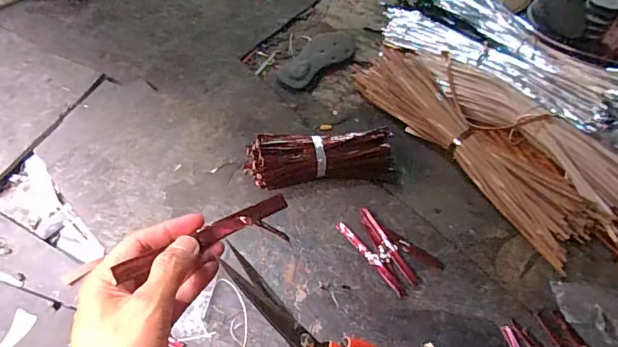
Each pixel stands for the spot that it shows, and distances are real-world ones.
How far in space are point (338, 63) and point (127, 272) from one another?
81.8cm

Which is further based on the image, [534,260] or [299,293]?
[534,260]

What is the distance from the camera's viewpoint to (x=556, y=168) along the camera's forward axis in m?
0.860

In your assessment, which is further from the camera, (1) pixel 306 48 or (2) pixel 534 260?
(1) pixel 306 48

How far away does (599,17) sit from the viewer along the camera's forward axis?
3.609 ft

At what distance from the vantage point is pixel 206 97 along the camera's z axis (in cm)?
88.3

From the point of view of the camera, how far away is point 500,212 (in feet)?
2.675

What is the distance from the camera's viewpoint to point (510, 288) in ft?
2.343

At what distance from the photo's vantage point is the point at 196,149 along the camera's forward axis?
807mm

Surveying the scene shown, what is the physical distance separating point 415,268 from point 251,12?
72.1 cm

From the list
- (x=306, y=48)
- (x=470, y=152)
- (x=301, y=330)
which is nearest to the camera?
(x=301, y=330)

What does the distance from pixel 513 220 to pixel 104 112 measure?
0.771 metres

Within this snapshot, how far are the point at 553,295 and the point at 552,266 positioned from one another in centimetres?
5.7

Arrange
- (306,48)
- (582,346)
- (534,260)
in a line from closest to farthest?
(582,346) < (534,260) < (306,48)

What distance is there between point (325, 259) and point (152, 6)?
75.3 cm

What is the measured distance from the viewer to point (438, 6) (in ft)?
3.839

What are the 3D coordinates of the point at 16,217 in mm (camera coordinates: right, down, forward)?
(-500, 76, 731)

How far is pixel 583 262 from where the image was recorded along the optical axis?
77.1cm

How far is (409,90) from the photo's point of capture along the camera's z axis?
3.040ft

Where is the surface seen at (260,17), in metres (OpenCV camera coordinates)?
(-0.118, -0.365, 1.084)

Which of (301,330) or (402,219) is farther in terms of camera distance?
(402,219)

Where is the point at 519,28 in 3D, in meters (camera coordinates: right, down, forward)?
(0.489, -0.334, 1.107)

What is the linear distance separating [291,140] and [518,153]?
1.424 feet
